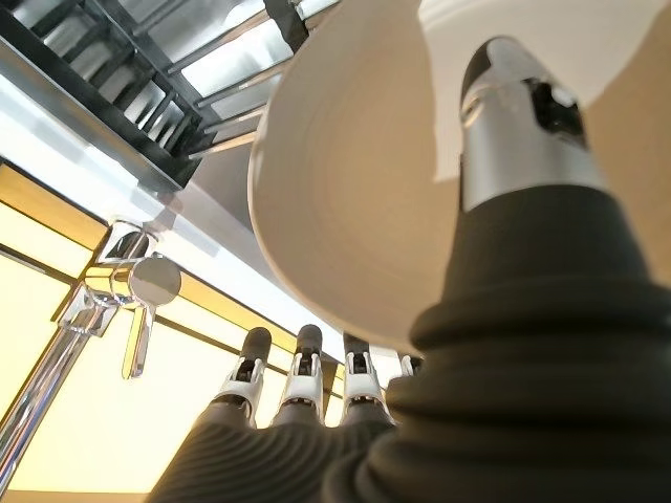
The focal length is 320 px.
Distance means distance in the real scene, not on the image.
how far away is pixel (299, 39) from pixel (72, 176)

22.3 cm

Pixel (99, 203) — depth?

Close to 30.3 cm.

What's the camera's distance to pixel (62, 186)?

28.8 cm or so.

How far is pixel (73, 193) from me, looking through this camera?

Roughly 29.4 cm from the viewpoint.

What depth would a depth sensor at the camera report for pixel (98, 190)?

The camera is 28.8 cm from pixel (98, 190).

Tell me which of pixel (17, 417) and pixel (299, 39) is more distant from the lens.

Pixel (17, 417) lies farther out.

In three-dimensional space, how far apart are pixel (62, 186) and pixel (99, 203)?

It's about 3.0 cm.

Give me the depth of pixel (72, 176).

About 27.7 cm.

